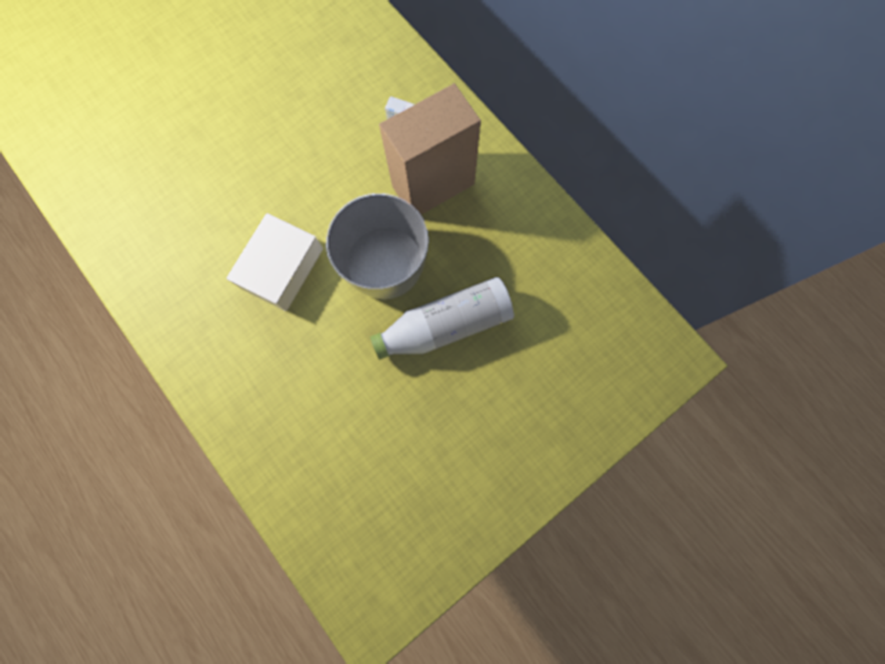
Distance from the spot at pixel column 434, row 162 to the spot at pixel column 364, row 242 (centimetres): 14.7
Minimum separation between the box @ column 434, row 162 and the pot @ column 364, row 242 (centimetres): 1.2
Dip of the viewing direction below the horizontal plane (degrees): 77
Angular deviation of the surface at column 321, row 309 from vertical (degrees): 90
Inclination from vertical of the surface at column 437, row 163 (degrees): 0
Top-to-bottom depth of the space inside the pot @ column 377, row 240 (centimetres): 7.2
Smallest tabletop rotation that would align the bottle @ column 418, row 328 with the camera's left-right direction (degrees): 22
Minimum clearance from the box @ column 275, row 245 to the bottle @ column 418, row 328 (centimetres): 11.5
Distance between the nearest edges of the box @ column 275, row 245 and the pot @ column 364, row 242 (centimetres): 2.7
